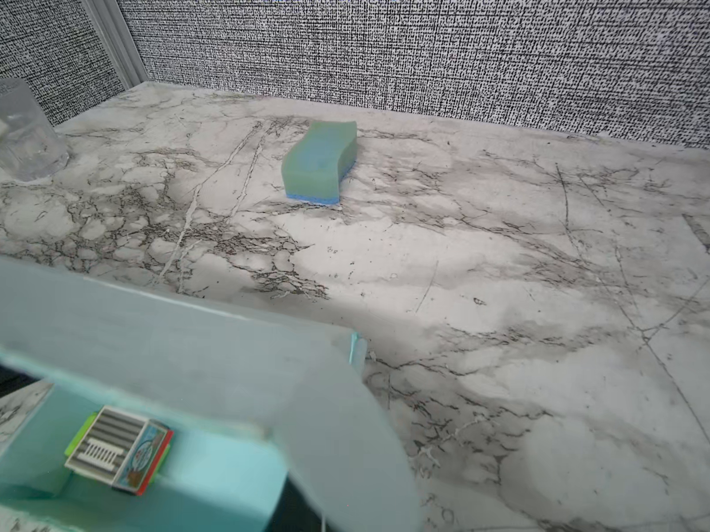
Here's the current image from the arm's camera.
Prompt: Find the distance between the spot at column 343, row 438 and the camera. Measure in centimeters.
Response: 8 cm.

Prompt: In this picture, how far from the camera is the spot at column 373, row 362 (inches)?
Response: 8 in.

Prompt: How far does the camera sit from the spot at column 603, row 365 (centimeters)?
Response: 20 cm.

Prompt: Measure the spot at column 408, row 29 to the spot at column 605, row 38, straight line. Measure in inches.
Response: 9 in.

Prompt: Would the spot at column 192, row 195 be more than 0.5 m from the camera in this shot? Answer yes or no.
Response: No.

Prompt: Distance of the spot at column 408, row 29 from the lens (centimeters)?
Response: 40 cm.

